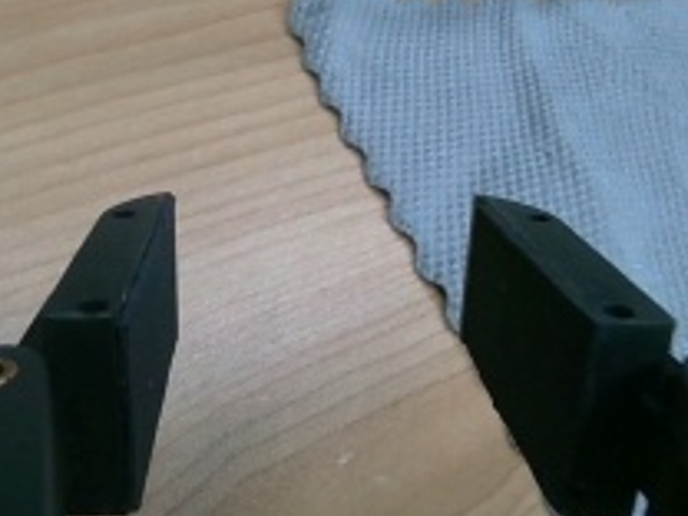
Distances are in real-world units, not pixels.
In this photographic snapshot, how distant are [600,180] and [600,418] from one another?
13.3 centimetres

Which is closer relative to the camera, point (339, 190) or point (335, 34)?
point (339, 190)

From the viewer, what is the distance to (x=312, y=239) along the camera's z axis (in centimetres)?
15.7

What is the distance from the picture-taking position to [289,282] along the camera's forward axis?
0.487ft

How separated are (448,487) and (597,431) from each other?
6.4 cm

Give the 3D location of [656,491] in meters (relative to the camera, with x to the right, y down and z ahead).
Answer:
(0.029, 0.022, 0.074)

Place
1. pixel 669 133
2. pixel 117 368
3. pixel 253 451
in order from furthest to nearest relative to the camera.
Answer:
pixel 669 133 > pixel 253 451 > pixel 117 368

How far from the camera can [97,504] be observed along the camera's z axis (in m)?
0.07

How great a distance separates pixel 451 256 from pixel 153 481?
8.2 cm

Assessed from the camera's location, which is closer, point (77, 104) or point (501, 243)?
point (501, 243)

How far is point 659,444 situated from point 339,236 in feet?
0.31

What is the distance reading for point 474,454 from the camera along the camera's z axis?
0.14 meters

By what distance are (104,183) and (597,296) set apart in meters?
0.10

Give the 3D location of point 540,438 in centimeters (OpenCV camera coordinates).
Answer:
(2.2, 2.0, 8.5)

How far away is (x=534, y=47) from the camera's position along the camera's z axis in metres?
0.23

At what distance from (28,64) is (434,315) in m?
0.11

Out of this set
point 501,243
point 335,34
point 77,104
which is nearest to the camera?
point 501,243

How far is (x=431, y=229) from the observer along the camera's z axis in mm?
169

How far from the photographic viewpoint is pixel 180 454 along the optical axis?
0.400ft

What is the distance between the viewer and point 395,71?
199mm

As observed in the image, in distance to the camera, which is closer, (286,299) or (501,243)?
(501,243)

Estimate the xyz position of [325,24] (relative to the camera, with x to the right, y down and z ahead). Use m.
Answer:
(-0.005, -0.065, 0.197)

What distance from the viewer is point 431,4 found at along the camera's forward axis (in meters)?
0.22
